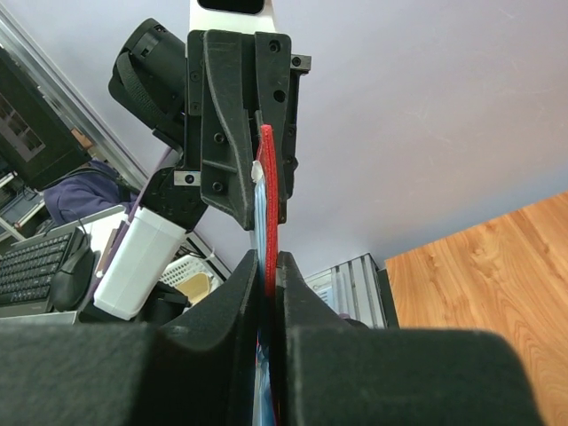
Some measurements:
* **farther from camera (the spot at pixel column 54, row 280 vs the spot at pixel column 302, row 231):** the spot at pixel column 302, row 231
* **distance from the spot at pixel column 540, row 384 to the spot at pixel column 302, row 231:** 18.1 inches
* **the spot at pixel column 541, row 117 distance from viewpoint:** 24.8 inches
